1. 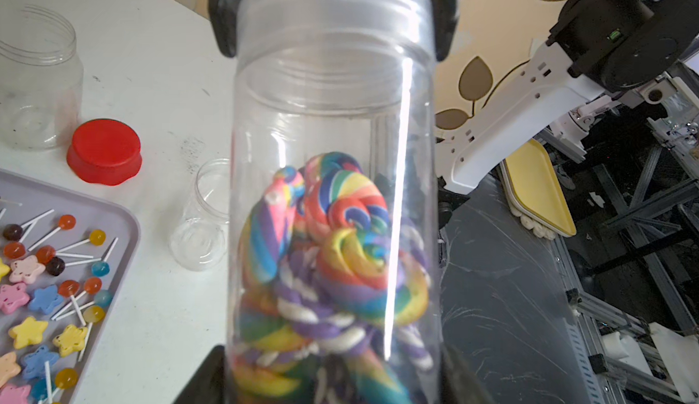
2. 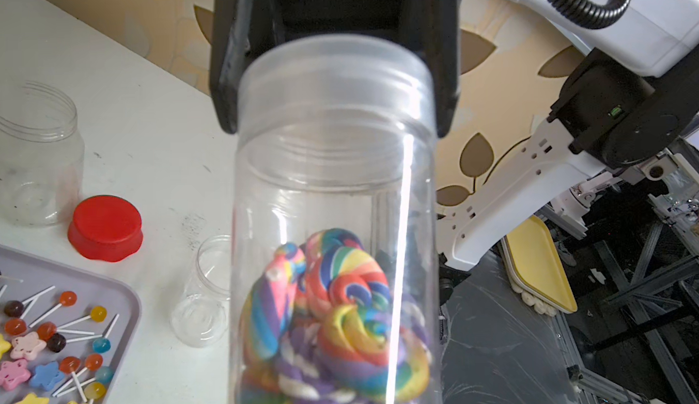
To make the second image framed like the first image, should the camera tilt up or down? down
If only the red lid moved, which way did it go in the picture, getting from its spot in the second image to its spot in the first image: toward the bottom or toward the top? toward the top
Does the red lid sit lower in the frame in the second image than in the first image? yes
